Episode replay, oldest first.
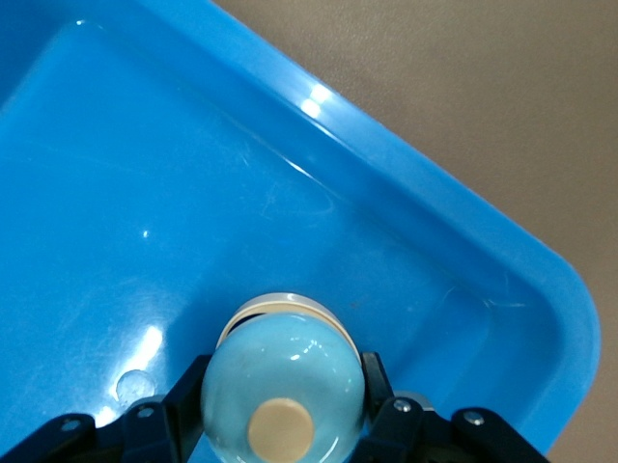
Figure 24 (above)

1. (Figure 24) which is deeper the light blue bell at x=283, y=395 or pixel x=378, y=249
pixel x=378, y=249
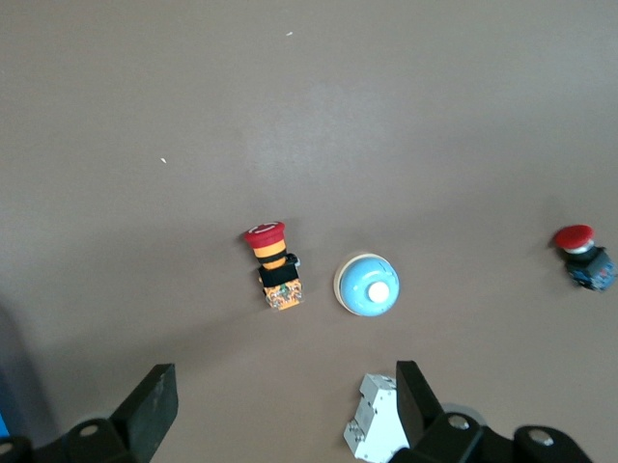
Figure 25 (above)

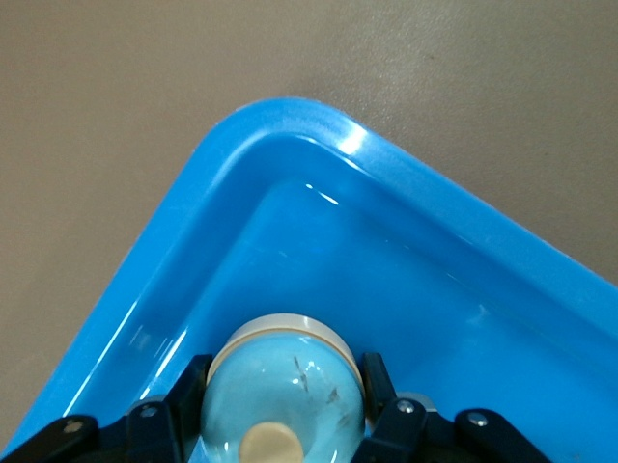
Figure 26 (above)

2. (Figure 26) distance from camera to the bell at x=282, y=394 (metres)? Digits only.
0.117
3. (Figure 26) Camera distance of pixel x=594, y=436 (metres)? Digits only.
0.151
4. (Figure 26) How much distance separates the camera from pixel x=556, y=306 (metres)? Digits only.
0.128
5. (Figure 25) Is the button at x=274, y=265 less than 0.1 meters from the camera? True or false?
false
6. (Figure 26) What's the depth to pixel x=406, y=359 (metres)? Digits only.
0.156
